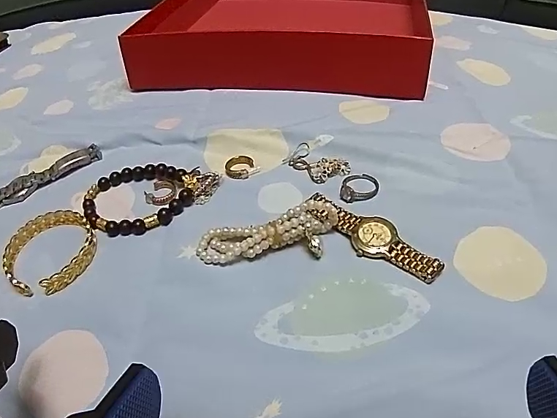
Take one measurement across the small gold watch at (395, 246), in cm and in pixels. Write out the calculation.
Physical size ≈ 5.8 cm
Edge pixels: (336, 221), (444, 267)
Size in the image = √((444 − 336)² + (267 − 221)²) = 117 px
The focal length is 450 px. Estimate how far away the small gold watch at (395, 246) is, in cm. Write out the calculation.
Depth = focal length × physical size / size in the image = 450 × 5.8 / 117 = 22.3 cm
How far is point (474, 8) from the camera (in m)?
0.904
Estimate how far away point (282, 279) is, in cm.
20.4
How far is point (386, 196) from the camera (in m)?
0.244
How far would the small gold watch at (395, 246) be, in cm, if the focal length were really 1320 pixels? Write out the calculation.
Depth = focal length × physical size / size in the image = 1320 × 5.8 / 117 = 65.4 cm
